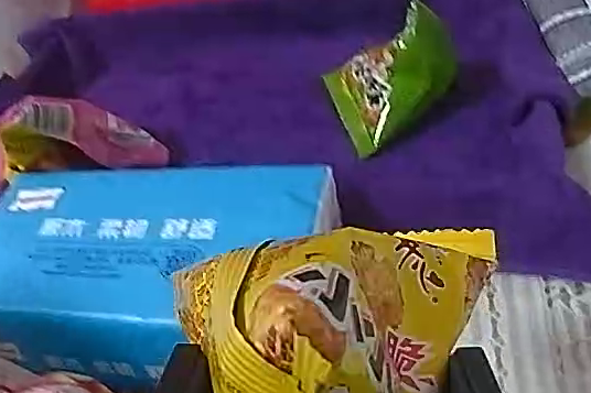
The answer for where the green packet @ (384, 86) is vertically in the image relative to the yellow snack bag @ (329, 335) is up.
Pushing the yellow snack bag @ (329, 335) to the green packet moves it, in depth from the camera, farther
